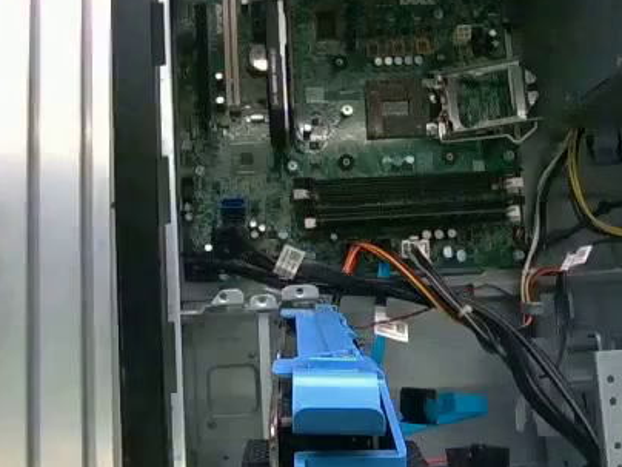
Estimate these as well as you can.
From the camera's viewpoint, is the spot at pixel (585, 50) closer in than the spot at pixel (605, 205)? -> Yes.
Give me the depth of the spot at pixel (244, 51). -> Close to 449 millimeters.
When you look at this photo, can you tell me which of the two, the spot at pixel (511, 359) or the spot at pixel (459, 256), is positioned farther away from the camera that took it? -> It would be the spot at pixel (459, 256).
